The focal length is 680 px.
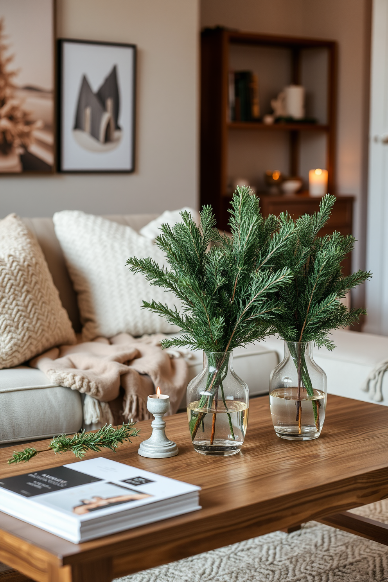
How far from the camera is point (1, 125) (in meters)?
3.18

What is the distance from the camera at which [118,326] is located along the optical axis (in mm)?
2375

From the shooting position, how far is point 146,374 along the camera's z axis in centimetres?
201

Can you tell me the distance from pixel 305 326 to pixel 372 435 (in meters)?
0.28

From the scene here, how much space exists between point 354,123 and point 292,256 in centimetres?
382

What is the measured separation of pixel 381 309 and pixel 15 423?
3195 mm

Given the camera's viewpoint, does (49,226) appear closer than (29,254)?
No

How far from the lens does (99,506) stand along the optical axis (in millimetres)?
900

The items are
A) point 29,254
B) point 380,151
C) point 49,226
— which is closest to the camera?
point 29,254

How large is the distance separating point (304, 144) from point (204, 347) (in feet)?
13.8

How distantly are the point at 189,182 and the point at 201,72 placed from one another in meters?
1.18

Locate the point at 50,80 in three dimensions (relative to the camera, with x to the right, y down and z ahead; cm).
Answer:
(-70, -102, 328)

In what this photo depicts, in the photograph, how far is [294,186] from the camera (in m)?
4.80

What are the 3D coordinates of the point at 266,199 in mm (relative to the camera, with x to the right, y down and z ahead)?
(462, -582, 4320)

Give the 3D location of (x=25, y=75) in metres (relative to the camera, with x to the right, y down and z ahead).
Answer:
(-0.80, -1.02, 3.21)

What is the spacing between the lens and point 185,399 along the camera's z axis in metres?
2.10

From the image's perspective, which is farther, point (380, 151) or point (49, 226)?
point (380, 151)

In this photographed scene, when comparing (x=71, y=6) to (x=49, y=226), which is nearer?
(x=49, y=226)

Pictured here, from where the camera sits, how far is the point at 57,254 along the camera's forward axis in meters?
2.49

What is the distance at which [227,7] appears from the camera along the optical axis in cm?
476

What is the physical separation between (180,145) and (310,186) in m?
1.36

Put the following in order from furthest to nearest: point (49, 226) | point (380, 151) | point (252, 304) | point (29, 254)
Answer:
point (380, 151), point (49, 226), point (29, 254), point (252, 304)

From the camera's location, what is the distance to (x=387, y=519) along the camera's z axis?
195 centimetres
